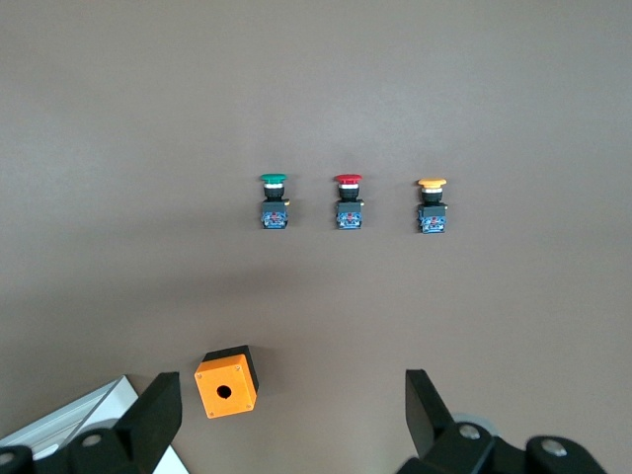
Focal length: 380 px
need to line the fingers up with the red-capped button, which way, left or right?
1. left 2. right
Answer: 2. right
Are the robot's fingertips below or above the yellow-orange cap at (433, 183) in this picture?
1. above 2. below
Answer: 2. below
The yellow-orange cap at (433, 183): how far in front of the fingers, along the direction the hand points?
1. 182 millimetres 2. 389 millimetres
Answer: 2. 389 millimetres
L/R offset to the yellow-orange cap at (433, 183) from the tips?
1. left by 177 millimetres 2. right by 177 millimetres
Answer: 2. right by 177 millimetres
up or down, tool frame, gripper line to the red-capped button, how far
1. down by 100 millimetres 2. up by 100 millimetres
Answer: 2. up by 100 millimetres
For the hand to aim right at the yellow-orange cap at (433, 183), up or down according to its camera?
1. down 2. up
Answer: 2. up
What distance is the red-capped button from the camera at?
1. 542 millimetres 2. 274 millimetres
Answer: 1. 542 millimetres
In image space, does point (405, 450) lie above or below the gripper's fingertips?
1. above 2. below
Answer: 2. below
